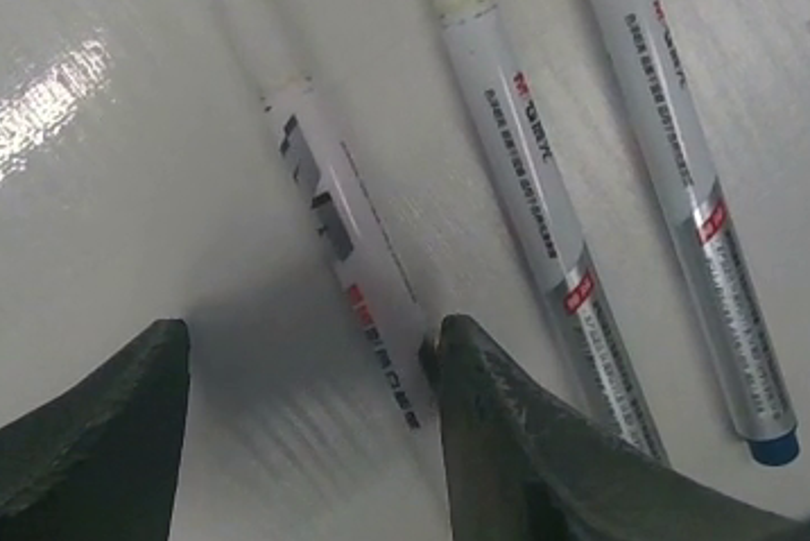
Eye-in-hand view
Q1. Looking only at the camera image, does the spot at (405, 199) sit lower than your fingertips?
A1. no

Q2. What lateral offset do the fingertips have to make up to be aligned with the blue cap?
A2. 83mm right

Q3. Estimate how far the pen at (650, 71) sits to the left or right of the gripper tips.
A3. 54mm right

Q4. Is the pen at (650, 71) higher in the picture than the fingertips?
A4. yes

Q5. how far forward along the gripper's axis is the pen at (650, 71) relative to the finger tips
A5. 26mm

